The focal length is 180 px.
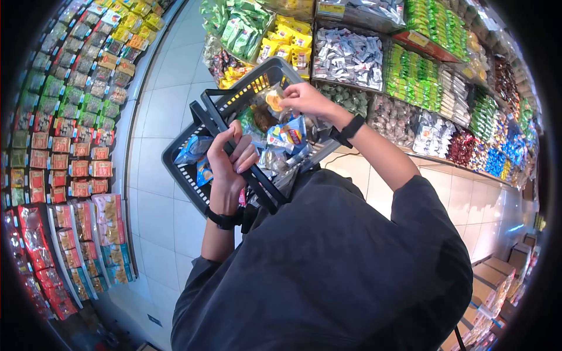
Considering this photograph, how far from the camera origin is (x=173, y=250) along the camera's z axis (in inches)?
62.58

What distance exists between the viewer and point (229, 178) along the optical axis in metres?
0.337

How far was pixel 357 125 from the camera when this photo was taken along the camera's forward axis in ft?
1.097

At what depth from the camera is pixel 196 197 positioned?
1.709 ft

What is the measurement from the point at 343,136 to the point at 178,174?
0.493 m

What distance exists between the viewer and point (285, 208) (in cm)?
36.9

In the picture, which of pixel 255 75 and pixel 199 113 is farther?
pixel 255 75

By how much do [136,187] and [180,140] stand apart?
5.552 ft

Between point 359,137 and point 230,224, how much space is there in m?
0.331

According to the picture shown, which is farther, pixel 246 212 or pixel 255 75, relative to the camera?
pixel 255 75

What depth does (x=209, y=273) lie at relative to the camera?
29.7 centimetres

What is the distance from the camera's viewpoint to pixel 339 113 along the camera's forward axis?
0.342 metres

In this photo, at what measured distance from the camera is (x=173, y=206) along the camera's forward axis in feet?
5.157

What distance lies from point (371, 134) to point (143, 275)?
8.577 feet

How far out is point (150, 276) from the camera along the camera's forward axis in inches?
62.67

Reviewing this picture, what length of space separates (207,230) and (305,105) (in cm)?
34.9

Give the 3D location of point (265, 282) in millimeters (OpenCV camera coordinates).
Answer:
(-13, 141, 209)

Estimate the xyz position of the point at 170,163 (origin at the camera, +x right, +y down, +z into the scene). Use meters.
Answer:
(-0.338, -0.040, 0.511)

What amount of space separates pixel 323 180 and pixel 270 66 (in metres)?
0.359

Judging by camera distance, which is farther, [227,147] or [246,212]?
[246,212]

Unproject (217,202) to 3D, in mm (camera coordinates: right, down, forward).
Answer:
(-117, 55, 350)
